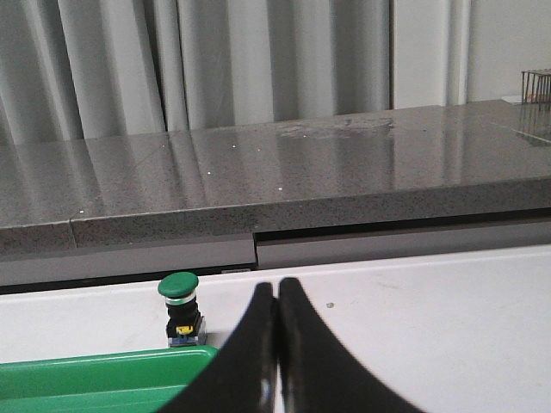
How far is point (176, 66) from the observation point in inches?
42.09

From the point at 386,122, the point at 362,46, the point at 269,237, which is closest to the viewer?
the point at 269,237

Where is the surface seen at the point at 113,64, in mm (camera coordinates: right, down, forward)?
(-405, -334, 1084)

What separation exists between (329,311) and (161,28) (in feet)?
2.802

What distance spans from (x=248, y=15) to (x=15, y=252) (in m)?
0.769

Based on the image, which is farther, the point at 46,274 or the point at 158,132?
the point at 158,132

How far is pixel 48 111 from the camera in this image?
3.704 feet

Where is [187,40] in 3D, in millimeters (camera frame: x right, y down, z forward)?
(-209, -384, 1045)

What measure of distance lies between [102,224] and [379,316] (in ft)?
1.148

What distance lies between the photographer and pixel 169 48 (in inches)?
41.44

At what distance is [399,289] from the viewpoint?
0.495 meters

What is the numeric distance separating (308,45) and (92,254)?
0.770 metres

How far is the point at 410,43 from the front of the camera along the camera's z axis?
3.456 ft

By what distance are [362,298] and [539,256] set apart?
0.243 m

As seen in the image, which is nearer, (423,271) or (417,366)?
(417,366)

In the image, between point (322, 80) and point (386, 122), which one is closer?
point (386, 122)

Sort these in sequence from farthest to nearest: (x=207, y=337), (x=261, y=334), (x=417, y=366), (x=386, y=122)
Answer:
(x=386, y=122) → (x=207, y=337) → (x=417, y=366) → (x=261, y=334)

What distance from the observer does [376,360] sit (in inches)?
15.39

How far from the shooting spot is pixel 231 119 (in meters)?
1.153

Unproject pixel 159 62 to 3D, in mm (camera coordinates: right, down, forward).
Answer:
(-288, -341, 1085)

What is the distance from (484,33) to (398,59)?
0.211m

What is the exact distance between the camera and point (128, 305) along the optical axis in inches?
20.47

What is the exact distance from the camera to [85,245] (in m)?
0.544
